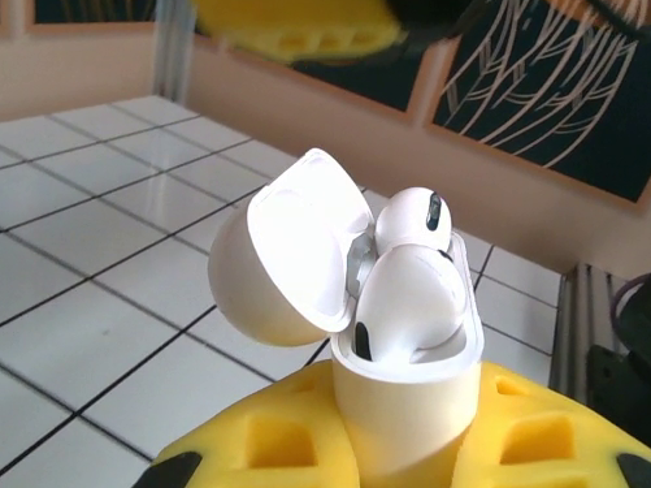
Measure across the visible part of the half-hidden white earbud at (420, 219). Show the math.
Real size ~ 1.1 cm
Opposite edges: (377, 222), (450, 217)
Size in pixels = sqrt((450 - 377)**2 + (222 - 217)**2) = 73 px
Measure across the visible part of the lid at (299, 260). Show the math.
Real size ~ 2.1 cm
Opposite edges: (251, 201), (349, 321)
Size in pixels = sqrt((349 - 251)**2 + (321 - 201)**2) = 155 px
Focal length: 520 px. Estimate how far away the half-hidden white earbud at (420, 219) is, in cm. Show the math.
Depth = focal length * real size / size in pixels = 520 * 1.1 / 73 = 7.8 cm
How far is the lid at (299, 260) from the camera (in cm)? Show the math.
Depth = focal length * real size / size in pixels = 520 * 2.1 / 155 = 7.0 cm
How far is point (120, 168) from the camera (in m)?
0.609
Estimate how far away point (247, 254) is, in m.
0.063
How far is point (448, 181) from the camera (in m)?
0.780
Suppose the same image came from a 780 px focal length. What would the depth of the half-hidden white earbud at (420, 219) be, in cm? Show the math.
Depth = focal length * real size / size in pixels = 780 * 1.1 / 73 = 11.8 cm
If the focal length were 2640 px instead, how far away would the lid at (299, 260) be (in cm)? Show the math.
Depth = focal length * real size / size in pixels = 2640 * 2.1 / 155 = 35.8 cm
